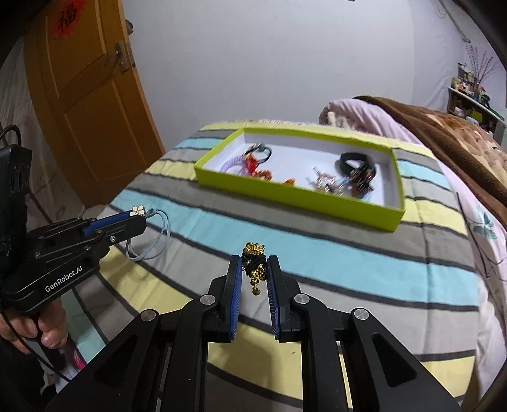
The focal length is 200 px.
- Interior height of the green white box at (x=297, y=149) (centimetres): 3.0
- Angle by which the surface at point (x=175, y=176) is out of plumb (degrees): 90
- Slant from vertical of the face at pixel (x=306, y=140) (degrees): 18
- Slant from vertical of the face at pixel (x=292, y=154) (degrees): 90
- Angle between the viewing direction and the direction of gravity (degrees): 47
